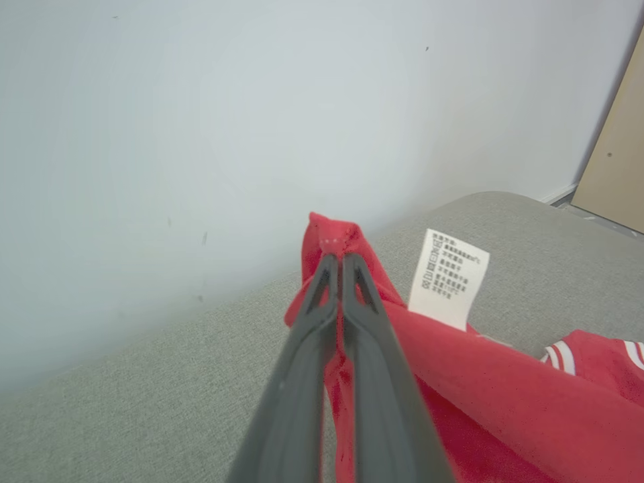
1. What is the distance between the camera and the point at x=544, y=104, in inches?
30.0in
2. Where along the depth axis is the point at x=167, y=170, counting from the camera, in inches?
15.0in
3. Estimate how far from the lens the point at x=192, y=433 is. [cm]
20.4cm
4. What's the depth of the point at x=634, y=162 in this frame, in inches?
38.3in
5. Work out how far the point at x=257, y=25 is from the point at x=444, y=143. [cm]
40.5cm
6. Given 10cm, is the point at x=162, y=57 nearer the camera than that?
No
